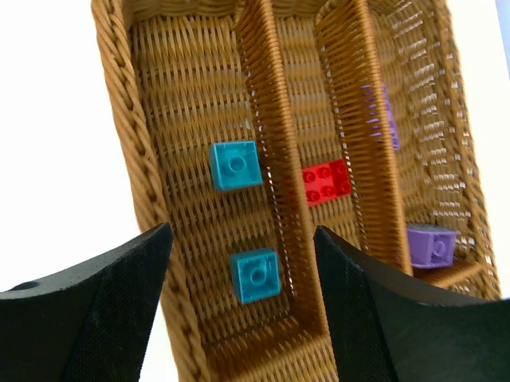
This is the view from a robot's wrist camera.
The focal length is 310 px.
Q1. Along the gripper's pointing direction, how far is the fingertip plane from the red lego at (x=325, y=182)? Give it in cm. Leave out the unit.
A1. 9.0

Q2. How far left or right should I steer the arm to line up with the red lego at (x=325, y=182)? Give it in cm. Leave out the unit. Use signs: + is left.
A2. -6.4

